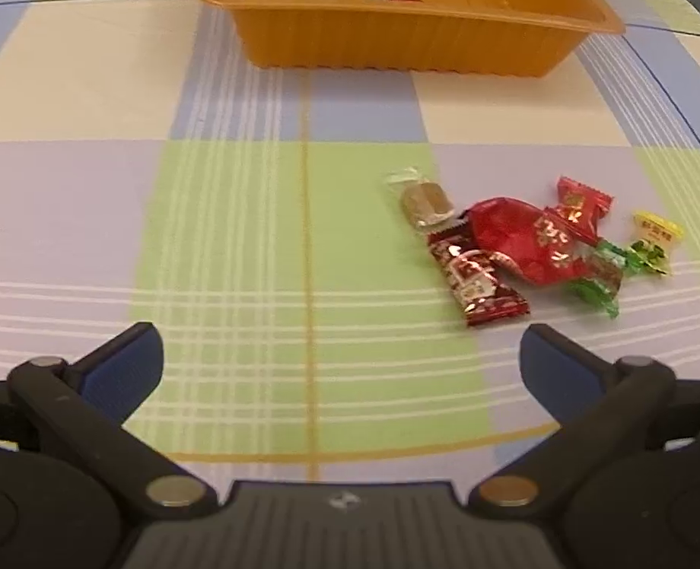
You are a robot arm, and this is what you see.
From the lens, the surface at (304, 316) is about 24.6 cm away.
The depth at the surface at (481, 418) is 22.7 cm.
Checking the surface at (568, 281) against the surface at (130, 361), the one with less depth is the surface at (130, 361).
Looking through the camera, the surface at (86, 292) is about 23.7 cm away.
Looking through the camera, the surface at (456, 322) is about 25.2 cm away.
Looking through the camera, the surface at (48, 112) is about 29.9 cm away.
